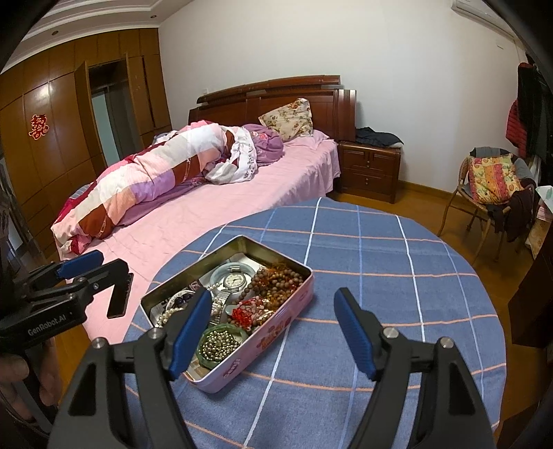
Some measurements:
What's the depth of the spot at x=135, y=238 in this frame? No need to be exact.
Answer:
Close to 74 cm.
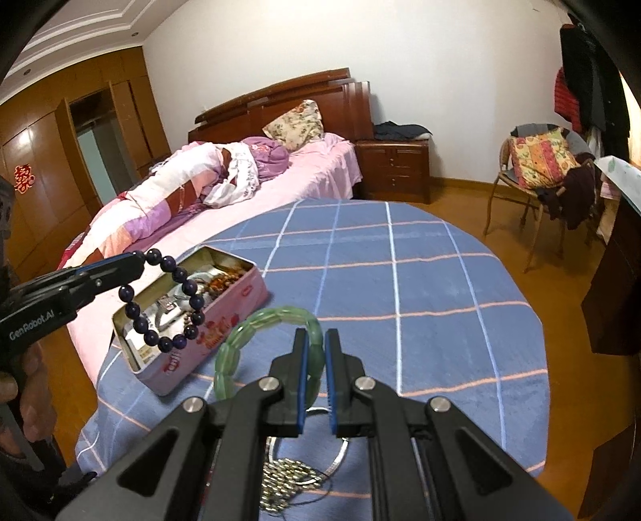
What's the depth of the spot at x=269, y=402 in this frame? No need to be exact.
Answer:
Close to 7 cm.
